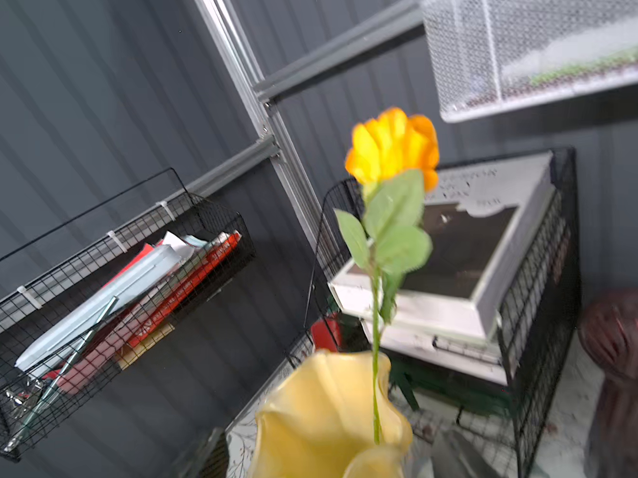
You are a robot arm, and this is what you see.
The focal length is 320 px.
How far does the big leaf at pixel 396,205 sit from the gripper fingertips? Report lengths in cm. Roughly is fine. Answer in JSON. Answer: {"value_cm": 17}
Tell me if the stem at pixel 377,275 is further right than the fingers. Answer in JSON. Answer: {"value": true}
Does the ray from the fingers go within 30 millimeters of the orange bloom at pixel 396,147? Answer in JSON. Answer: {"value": false}
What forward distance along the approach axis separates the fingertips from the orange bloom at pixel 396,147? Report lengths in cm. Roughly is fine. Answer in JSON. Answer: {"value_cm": 19}
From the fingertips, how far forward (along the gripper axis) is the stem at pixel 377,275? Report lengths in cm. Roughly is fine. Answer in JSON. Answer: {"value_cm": 15}
